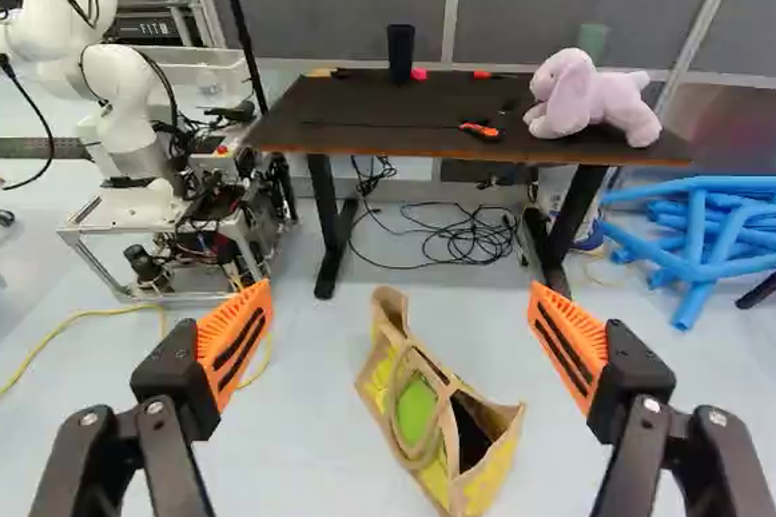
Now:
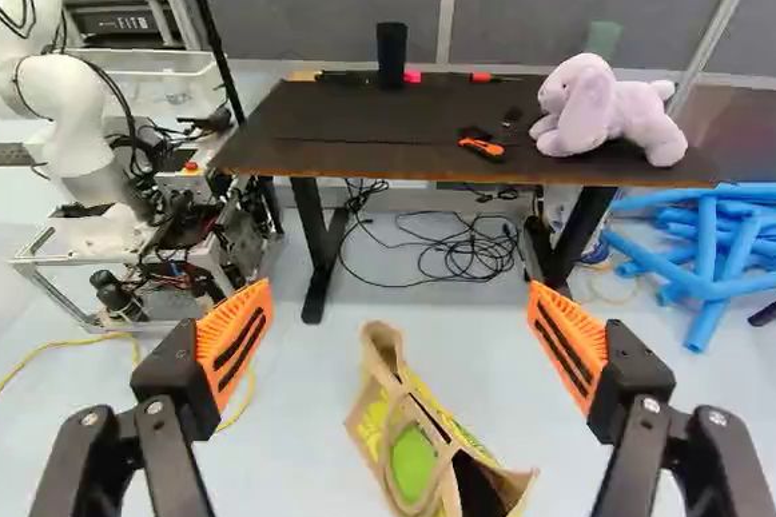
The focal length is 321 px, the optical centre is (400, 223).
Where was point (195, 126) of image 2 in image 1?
[222, 117]
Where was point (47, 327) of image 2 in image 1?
[83, 296]
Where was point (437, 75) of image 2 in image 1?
[442, 73]
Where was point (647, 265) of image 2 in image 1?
[638, 251]
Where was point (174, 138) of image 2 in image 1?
[202, 128]
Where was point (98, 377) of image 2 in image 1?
[125, 345]
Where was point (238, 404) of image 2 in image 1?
[258, 364]
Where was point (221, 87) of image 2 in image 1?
[248, 80]
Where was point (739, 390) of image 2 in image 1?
[723, 365]
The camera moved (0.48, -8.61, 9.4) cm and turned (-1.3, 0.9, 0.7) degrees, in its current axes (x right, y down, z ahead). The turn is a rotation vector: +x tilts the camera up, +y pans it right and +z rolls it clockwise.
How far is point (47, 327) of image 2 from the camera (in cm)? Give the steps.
Match in image 1: (83, 296)
Lens distortion: too large to triangulate
Depth ≈ 107.2 cm
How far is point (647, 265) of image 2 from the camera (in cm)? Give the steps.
Match in image 1: (638, 251)
Lens distortion: small
With the camera's turn undone = (638, 251) rotated by (1.3, -0.9, -0.7) degrees = (630, 241)
Disparity in y = 241 - 265 = -24 px
Pixels from centre = 241 - 223 = 18 px
Depth = (focal length × move down - pixels from centre × move ahead) / disparity = (321 × (-8.61) - 18 × 9.4) / (-24) = (-2763.81 - 169.2) / (-24) = -2933.01 / (-24) = 122.2 cm
